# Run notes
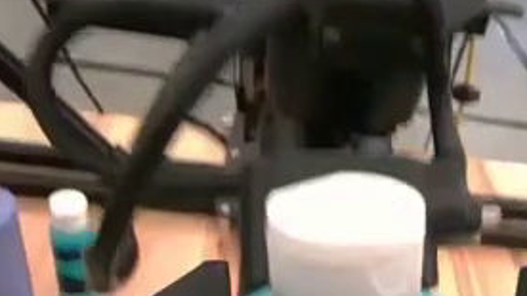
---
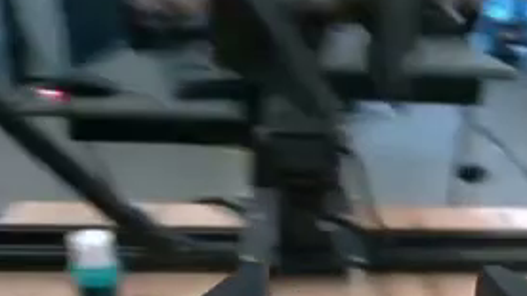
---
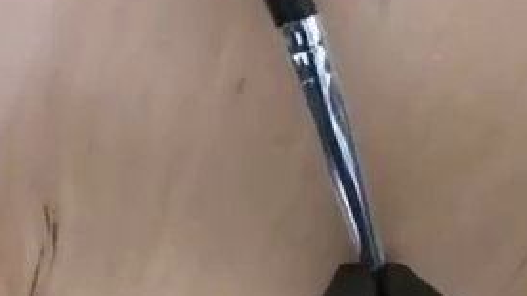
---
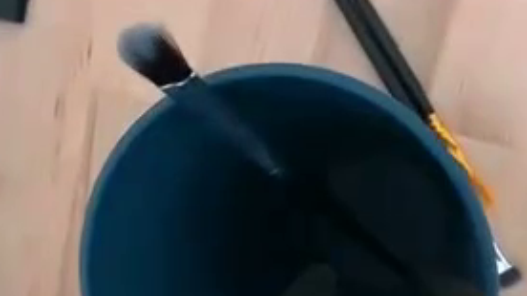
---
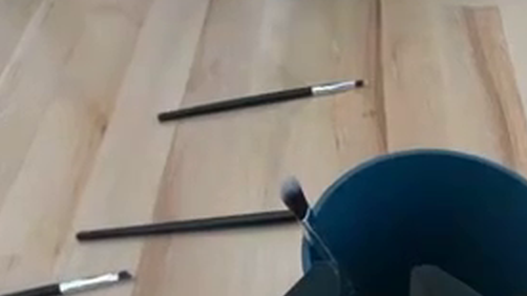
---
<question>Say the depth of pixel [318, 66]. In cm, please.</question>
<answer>approximately 45 centimeters</answer>
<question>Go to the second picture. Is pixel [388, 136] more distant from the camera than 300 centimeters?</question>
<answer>yes</answer>
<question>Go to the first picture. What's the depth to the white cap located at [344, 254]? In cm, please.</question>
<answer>approximately 10 centimeters</answer>
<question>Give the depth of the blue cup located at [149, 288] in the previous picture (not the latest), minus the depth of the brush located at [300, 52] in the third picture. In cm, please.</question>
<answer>5 centimeters</answer>
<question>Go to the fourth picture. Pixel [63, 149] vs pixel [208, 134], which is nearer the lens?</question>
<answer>pixel [208, 134]</answer>
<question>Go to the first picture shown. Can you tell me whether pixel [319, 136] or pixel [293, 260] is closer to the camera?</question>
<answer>pixel [293, 260]</answer>
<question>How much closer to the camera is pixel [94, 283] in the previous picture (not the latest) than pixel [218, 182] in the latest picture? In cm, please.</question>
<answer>26 centimeters</answer>
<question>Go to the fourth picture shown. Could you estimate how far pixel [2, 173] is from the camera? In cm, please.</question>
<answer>approximately 29 centimeters</answer>
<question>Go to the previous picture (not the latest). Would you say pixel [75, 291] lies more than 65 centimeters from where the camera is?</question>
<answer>no</answer>
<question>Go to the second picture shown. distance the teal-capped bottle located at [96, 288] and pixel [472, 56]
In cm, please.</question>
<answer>approximately 80 centimeters</answer>
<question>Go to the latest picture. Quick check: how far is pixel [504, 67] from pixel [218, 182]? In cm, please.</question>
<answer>approximately 22 centimeters</answer>
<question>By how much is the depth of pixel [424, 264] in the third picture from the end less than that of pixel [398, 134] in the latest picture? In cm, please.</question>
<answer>30 centimeters</answer>
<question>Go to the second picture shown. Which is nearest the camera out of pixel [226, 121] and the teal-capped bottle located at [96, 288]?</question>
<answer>the teal-capped bottle located at [96, 288]</answer>
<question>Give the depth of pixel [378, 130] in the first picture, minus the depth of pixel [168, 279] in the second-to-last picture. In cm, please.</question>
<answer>8 centimeters</answer>
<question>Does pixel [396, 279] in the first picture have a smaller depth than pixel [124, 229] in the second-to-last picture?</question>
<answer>yes</answer>
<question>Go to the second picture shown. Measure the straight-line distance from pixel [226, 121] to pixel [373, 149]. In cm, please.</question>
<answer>approximately 276 centimeters</answer>
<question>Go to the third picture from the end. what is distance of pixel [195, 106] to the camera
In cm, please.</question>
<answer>approximately 9 centimeters</answer>
